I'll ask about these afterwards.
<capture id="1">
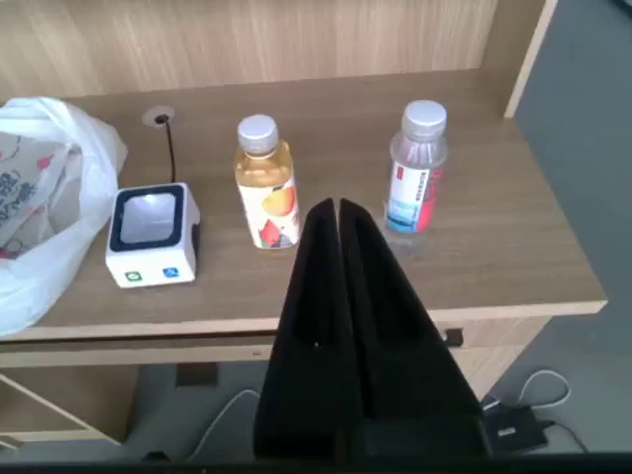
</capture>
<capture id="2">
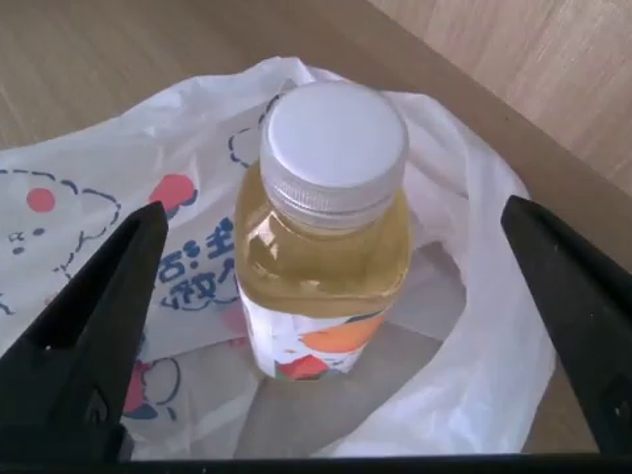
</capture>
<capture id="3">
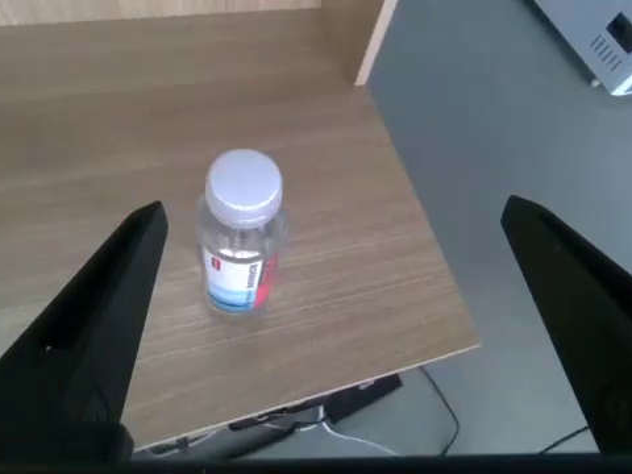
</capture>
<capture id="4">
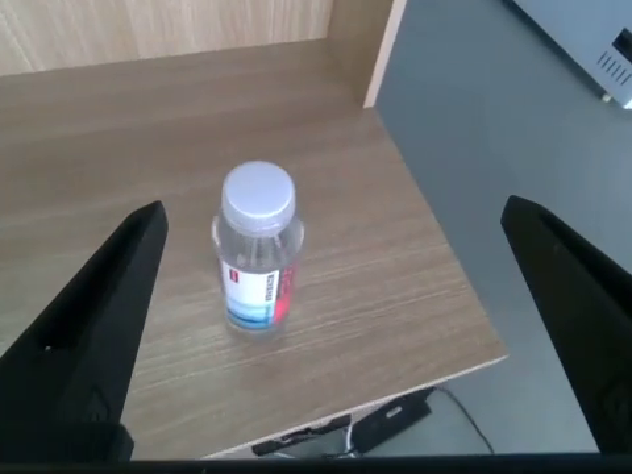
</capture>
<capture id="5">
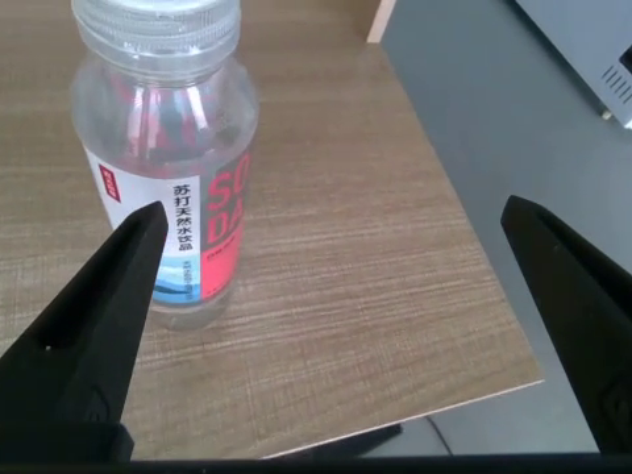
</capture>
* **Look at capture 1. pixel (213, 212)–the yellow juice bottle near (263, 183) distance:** 7.0 inches
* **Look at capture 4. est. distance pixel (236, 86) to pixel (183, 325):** 12.4 inches
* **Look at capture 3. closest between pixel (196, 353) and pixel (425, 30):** Pixel (196, 353)
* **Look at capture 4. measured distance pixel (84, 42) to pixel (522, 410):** 51.8 inches
